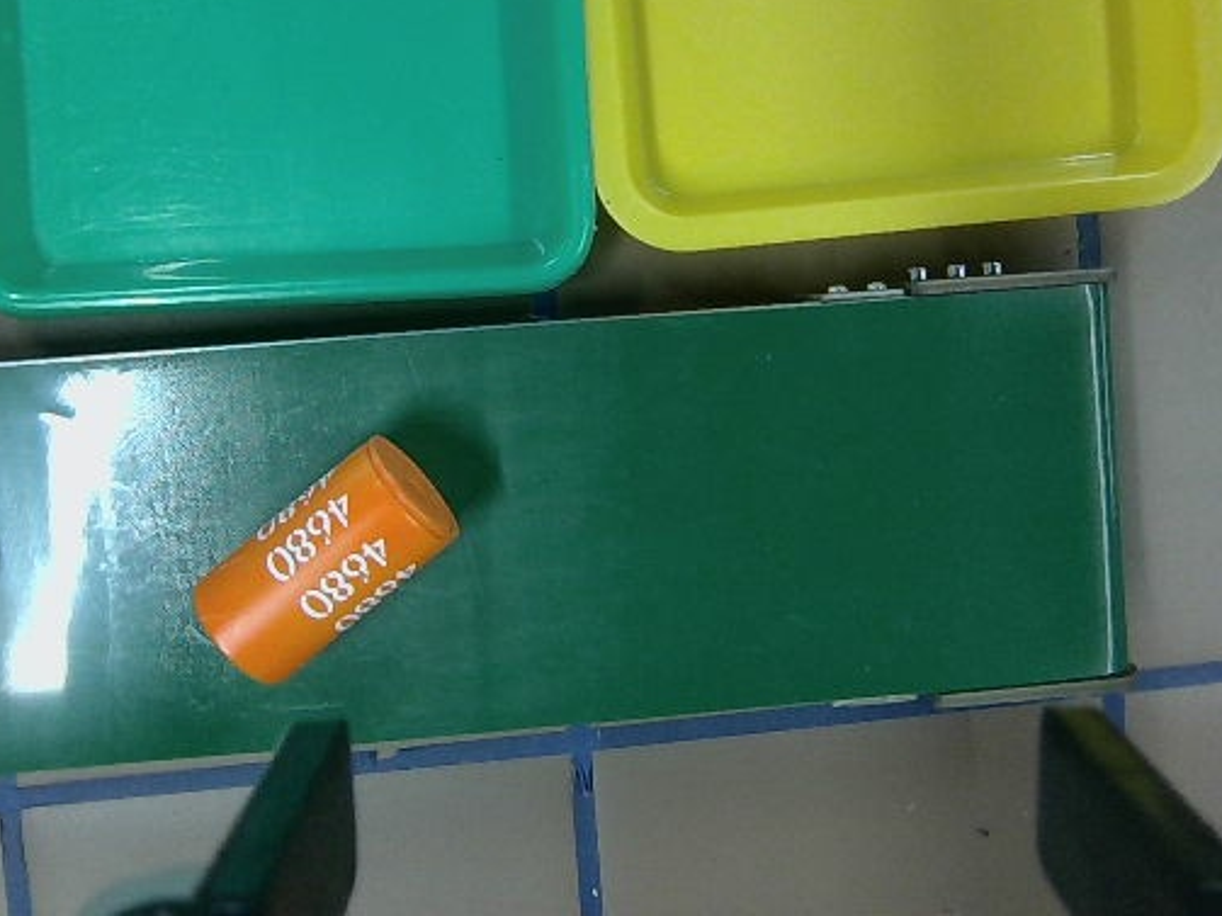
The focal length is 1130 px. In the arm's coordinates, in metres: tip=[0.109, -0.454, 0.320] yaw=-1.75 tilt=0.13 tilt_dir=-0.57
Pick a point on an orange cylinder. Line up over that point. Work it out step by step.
Orange cylinder: at (360, 533)
Where the gripper would land: (606, 501)
Error right in the image ≈ -0.084 m
Error up in the image ≈ -0.004 m
Image right, in the arm's axes = (cos(yaw), sin(yaw)) = (cos(-1.75), sin(-1.75)) = (-0.178, -0.984)
Image up, in the arm's axes = (-sin(yaw), cos(yaw)) = (0.984, -0.178)
Move = error right × image right + error up × image up = -0.084 × (-0.178, -0.984) + (-0.004) × (0.984, -0.178) = (0.011, 0.083) m
Goal = tip + move = (0.109, -0.454) + (0.011, 0.083) = (0.120, -0.371) m
Distance to move = √(0.011² + 0.083²) = 0.084 m
Lined up before the move (within 0.02 m)? 0.084 ≥ 0.02, so no
